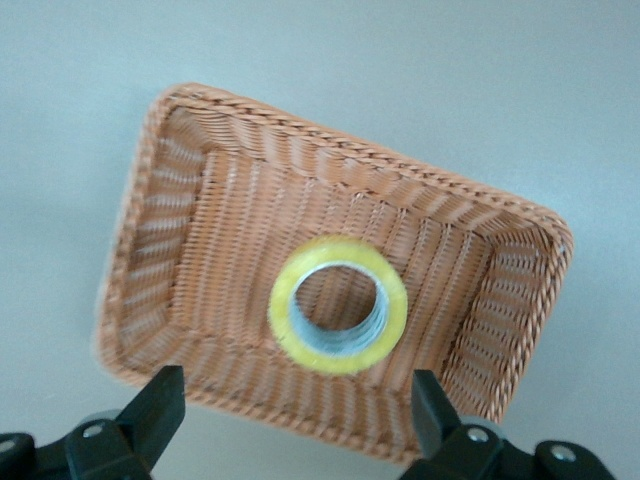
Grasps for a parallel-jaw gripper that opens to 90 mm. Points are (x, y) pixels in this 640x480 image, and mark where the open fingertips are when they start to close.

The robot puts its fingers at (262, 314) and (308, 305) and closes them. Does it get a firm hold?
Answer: Yes

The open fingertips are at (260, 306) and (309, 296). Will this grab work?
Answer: Yes

